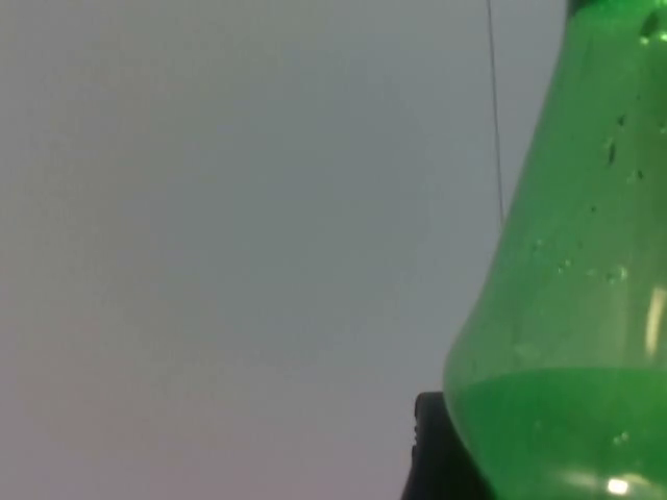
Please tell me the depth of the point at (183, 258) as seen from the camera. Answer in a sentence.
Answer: From where the picture was taken, the point at (183, 258) is about 265mm away.
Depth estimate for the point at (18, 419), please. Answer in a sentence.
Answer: The estimated depth of the point at (18, 419) from the camera is 243mm.
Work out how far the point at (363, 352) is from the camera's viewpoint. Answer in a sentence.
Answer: In camera coordinates, the point at (363, 352) has a depth of 320mm.
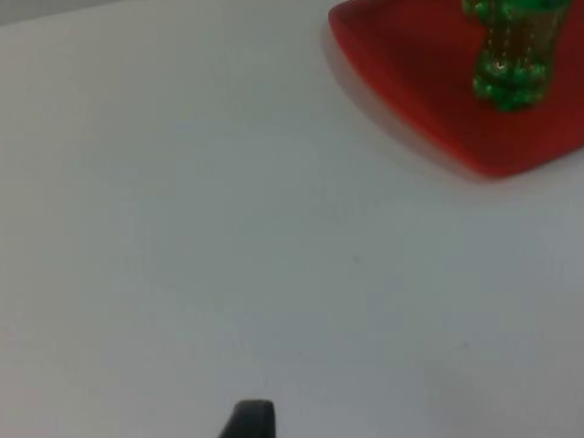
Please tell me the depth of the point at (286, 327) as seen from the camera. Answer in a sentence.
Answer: From where the picture was taken, the point at (286, 327) is about 467mm away.
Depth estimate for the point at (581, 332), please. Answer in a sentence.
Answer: The estimated depth of the point at (581, 332) from the camera is 459mm.
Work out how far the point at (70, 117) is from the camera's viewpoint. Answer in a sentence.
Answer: In camera coordinates, the point at (70, 117) has a depth of 618mm.
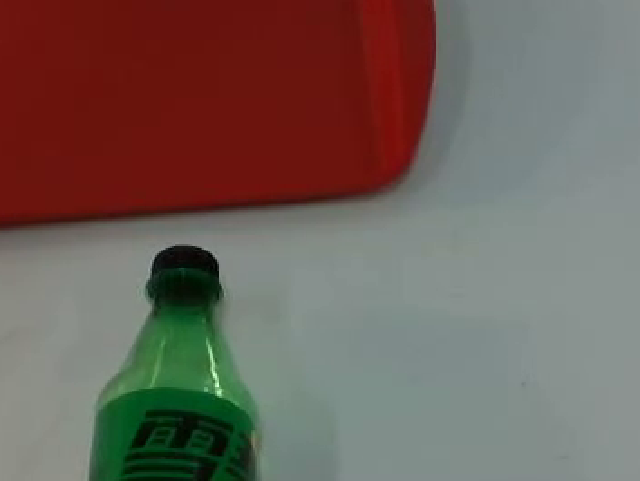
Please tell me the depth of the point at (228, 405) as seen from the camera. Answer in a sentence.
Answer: From where the picture was taken, the point at (228, 405) is about 398mm away.
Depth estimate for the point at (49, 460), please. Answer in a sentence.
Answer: The estimated depth of the point at (49, 460) from the camera is 445mm.
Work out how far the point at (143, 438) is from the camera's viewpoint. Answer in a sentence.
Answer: In camera coordinates, the point at (143, 438) has a depth of 378mm.
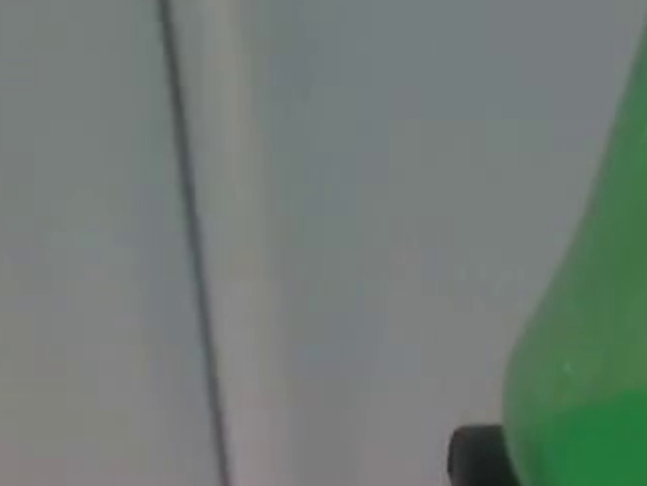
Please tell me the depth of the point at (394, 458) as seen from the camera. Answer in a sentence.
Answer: From where the picture was taken, the point at (394, 458) is about 347mm away.
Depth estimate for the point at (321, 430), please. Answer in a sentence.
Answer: The estimated depth of the point at (321, 430) from the camera is 338mm.
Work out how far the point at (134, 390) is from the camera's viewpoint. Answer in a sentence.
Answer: In camera coordinates, the point at (134, 390) has a depth of 320mm.
